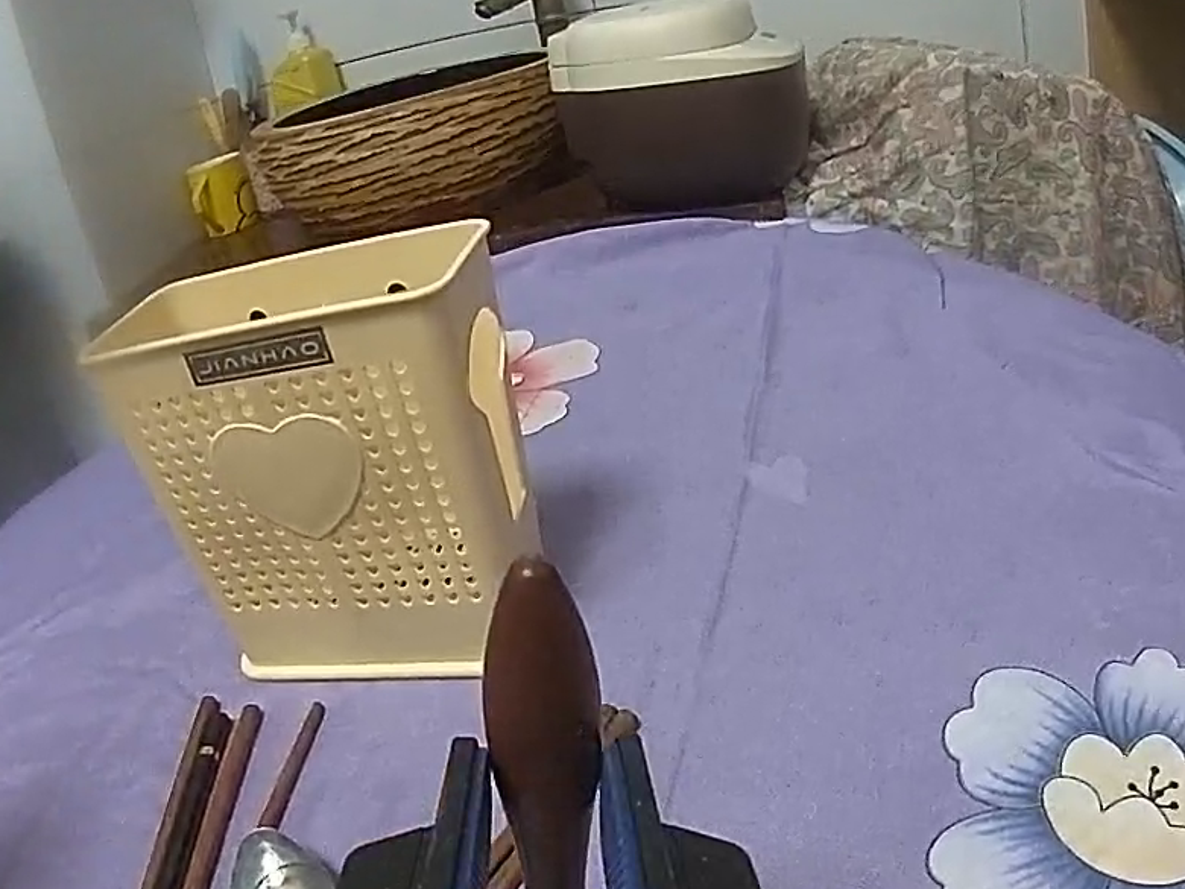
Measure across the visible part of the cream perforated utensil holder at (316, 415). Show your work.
True size ≈ 16.7 cm
Opposite edges: (279, 259), (351, 677)
Size in the image = √((351 - 279)² + (677 - 259)²) = 424 px
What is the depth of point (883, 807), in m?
0.265
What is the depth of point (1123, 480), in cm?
35.5
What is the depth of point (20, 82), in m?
0.889
